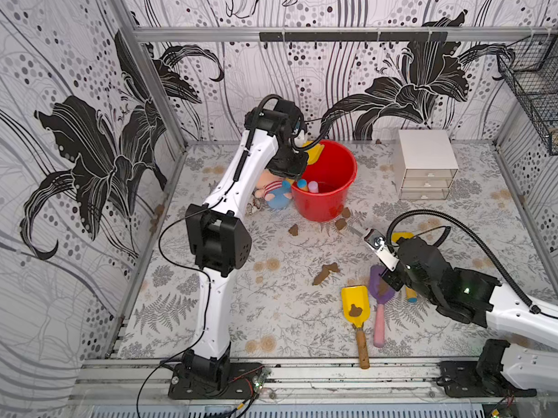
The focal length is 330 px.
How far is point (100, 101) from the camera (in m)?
0.826
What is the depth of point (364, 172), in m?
1.148
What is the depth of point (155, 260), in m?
0.954
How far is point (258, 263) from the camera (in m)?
0.941
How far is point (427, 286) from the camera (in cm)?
58.8
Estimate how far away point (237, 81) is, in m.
1.076
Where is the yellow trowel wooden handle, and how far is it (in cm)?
(356, 299), 86.3 cm
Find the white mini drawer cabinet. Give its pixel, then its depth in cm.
(426, 165), 97.2 cm
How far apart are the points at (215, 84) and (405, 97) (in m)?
0.630
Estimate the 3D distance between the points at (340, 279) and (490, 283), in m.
0.431
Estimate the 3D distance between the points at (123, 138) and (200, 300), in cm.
55.2
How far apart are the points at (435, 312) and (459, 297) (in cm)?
33.4
